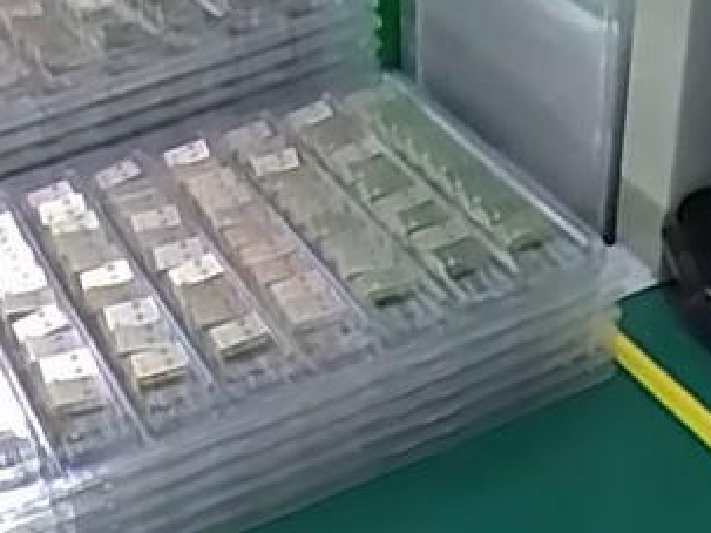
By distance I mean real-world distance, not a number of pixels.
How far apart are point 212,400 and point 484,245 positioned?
0.117 m

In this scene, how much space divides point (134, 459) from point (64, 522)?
29 millimetres

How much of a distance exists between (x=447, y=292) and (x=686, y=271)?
100 millimetres

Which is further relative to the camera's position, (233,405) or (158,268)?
(158,268)

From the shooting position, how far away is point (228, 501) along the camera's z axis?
41.9 centimetres

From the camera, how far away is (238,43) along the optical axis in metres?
0.539

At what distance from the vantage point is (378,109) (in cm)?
54.1

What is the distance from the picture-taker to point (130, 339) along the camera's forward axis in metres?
0.435

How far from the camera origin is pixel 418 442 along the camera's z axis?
0.447 m

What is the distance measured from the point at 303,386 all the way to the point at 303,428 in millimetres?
14

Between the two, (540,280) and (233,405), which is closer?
(233,405)

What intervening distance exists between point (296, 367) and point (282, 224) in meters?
0.075

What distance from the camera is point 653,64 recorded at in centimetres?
48.8

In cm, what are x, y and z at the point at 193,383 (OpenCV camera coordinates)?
(-5.2, 3.8, 41.8)

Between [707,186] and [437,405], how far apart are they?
13.5 cm

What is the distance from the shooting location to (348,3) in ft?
1.843

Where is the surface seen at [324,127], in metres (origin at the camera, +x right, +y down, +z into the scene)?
(-0.012, -0.056, 0.532)

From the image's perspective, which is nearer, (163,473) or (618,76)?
(163,473)

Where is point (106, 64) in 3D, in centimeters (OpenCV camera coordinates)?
(-9.9, -8.0, 52.1)

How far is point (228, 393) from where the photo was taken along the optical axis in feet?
1.355

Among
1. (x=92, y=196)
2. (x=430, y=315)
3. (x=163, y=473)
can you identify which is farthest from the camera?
(x=92, y=196)

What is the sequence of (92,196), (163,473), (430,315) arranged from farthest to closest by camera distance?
(92,196) → (430,315) → (163,473)

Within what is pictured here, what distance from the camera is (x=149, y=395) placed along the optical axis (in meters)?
0.417
